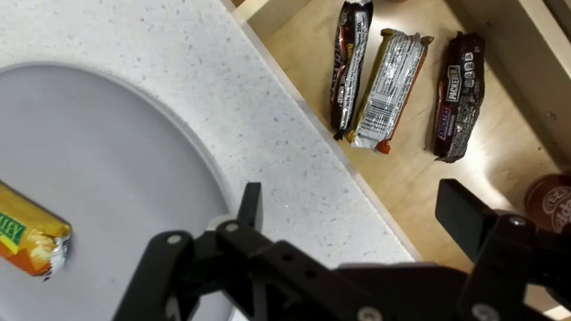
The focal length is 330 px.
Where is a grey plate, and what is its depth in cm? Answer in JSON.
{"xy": [101, 157], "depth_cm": 24.1}
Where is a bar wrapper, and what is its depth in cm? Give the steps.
Pixel: (401, 56)
Endpoints: (370, 149), (407, 34)
Size in the image = sqrt((407 - 370)^2 + (149 - 34)^2) = 121 px
Real size ≈ 11.5 cm
Distance = focal length * real size / size in the image = 330 * 11.5 / 121 = 31.4 cm
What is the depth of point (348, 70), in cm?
31.8
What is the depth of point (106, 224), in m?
0.25
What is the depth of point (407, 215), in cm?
36.8
